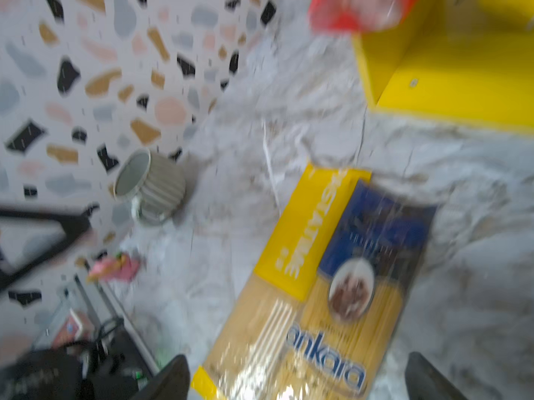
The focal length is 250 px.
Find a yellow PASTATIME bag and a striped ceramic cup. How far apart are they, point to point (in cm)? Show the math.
Yellow PASTATIME bag: at (232, 377), depth ≈ 24.3 cm
Striped ceramic cup: at (149, 182), depth ≈ 36.9 cm
Difference across the image ≈ 24.8 cm
Depth difference = 36.9 - 24.3 = 12.6 cm
Total distance = sqrt(difference across the image^2 + depth difference^2) = sqrt(24.8^2 + 12.6^2) = 27.8 cm
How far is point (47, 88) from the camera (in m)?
0.39
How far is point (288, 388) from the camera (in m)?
0.21
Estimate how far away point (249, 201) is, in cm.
36.4
